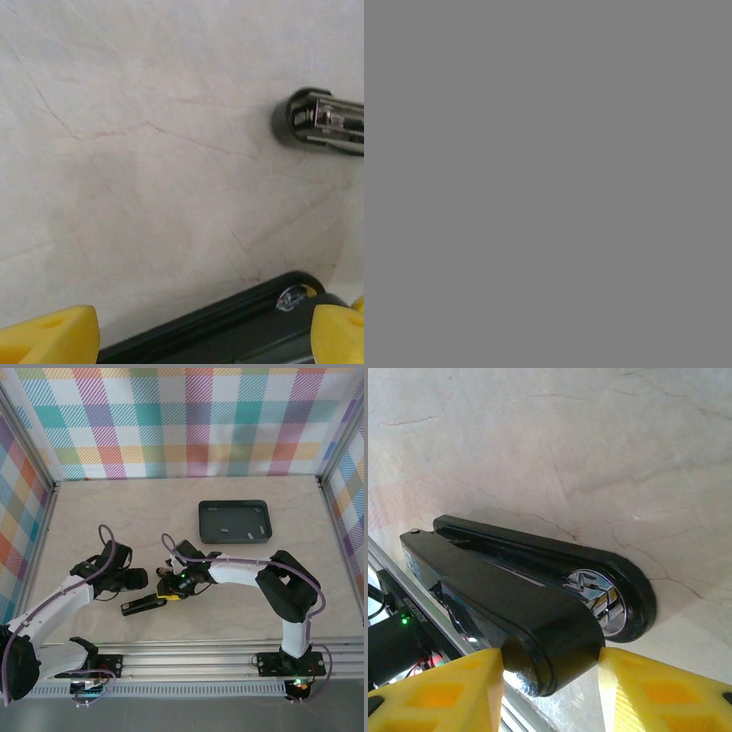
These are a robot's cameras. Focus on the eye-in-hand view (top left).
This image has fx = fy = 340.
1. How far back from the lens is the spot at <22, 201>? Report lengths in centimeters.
~16.1 centimeters
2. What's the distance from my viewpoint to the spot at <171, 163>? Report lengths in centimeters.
~17.6 centimeters
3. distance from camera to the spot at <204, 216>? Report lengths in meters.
~0.180 meters
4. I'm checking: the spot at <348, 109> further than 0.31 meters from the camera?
no
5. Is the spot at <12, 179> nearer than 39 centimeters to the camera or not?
yes
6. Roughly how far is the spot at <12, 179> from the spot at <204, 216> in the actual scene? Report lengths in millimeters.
~93 millimeters
